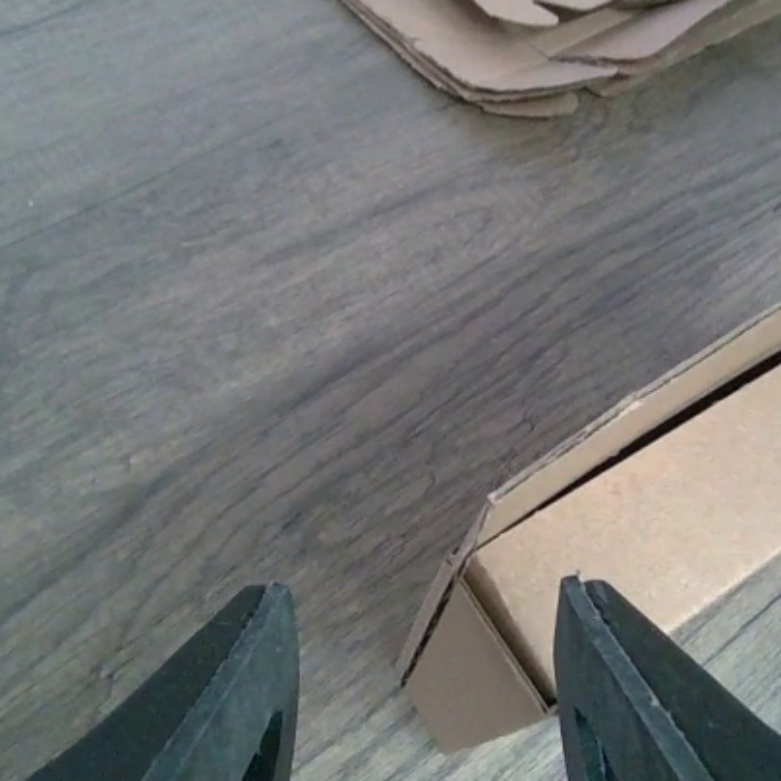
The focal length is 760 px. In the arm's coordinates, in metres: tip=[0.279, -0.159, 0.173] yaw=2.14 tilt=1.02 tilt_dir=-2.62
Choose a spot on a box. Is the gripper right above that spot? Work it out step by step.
Box: pixel (760, 441)
Spot straight below the gripper: (389, 761)
Error right in the image: about 0.065 m
Error up in the image: about 0.040 m
Image right, in the arm's axes = (cos(yaw), sin(yaw)) = (cos(2.14), sin(2.14)) = (-0.539, 0.842)
Image up, in the arm's axes = (-sin(yaw), cos(yaw)) = (-0.842, -0.539)
Move = error right * image right + error up * image up = 0.065 * (-0.539, 0.842) + 0.040 * (-0.842, -0.539) = (-0.069, 0.033) m
Target = tip + move = (0.279, -0.159) + (-0.069, 0.033) = (0.210, -0.126) m
Length of the move = sqrt((-0.069)^2 + 0.033^2) = 0.076 m
Lined up (within 0.02 m)? 0.076 >= 0.02, so no
